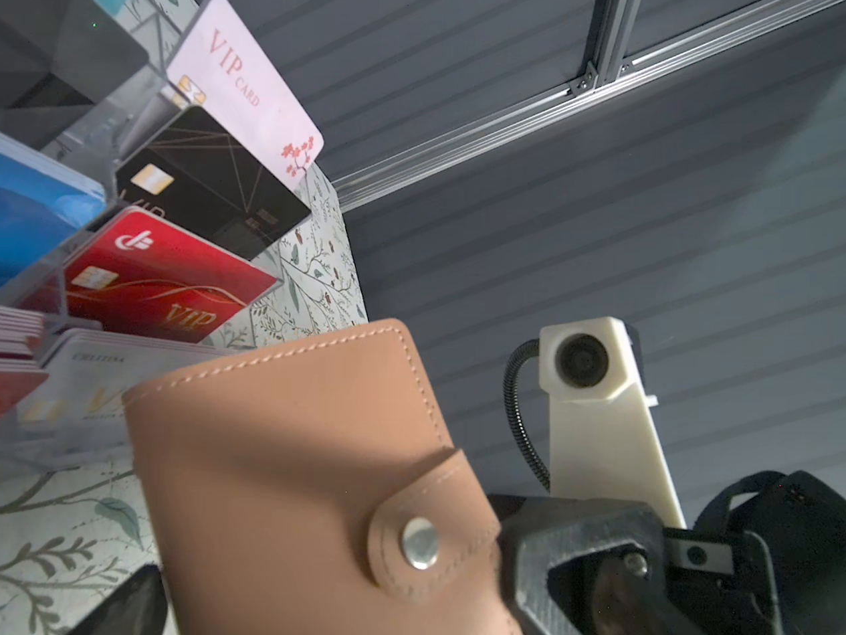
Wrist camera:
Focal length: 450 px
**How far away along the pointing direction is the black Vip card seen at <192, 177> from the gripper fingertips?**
9.9 centimetres.

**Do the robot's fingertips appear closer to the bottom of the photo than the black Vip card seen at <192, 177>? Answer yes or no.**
Yes.

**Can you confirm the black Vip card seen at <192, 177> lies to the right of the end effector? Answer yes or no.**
No.

